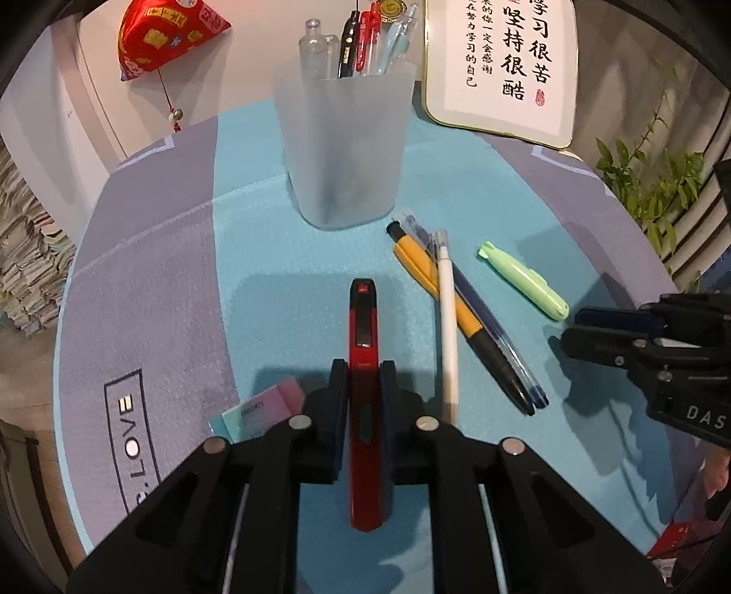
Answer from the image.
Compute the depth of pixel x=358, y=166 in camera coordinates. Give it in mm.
The camera is separated from pixel x=358, y=166 by 131 mm.
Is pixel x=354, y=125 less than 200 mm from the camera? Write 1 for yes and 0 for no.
1
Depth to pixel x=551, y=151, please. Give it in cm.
The depth of pixel x=551, y=151 is 23.8 cm.
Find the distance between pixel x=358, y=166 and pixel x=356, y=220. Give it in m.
distance from pixel x=358, y=166 to pixel x=356, y=220 is roughly 0.039 m
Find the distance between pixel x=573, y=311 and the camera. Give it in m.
The distance from the camera to pixel x=573, y=311 is 0.145 m.
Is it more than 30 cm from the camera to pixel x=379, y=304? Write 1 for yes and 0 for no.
0
